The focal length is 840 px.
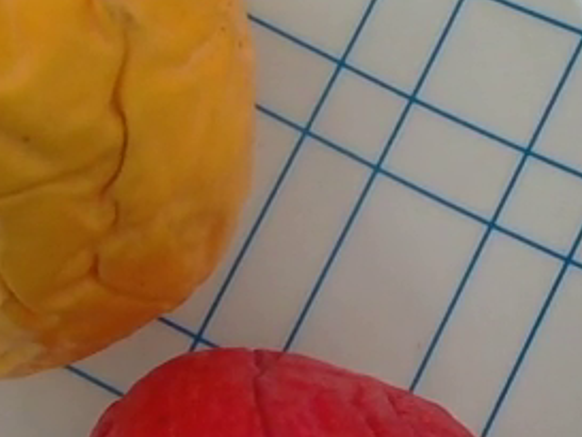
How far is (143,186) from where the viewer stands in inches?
3.02

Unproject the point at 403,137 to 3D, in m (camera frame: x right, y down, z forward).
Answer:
(0.017, -0.013, 0.130)

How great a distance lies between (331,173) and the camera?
129 mm

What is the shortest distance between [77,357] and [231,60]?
3.8cm

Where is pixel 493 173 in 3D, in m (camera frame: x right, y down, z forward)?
(0.031, -0.007, 0.128)

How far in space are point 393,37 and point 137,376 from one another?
0.065 m

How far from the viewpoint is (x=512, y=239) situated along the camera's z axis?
12.6 cm

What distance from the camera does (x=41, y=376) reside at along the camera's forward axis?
12.2 cm

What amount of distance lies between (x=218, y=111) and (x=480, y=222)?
0.059m

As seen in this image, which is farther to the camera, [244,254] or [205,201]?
[244,254]

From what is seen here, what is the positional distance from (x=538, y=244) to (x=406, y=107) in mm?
29

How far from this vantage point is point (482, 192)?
12.8 cm

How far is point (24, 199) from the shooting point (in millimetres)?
72

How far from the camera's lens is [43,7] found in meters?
0.067

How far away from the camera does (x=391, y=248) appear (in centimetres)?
12.7

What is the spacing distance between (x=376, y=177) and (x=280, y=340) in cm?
2.9

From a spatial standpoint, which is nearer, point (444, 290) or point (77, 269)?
point (77, 269)

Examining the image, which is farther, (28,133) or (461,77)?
(461,77)

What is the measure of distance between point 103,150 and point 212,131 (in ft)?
0.041

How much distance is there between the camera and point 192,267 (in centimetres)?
9.0

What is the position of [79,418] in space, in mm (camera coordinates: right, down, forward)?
(-31, 29, 121)
